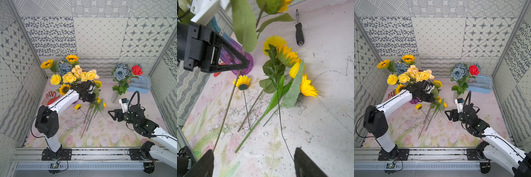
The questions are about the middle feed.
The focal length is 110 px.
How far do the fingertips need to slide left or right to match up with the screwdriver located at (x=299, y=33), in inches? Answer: I'd say 5.8 inches right.
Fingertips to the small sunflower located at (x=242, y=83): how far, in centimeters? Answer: 31.3 centimeters, roughly.
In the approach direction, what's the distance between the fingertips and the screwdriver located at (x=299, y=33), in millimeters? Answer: Close to 327 millimeters.
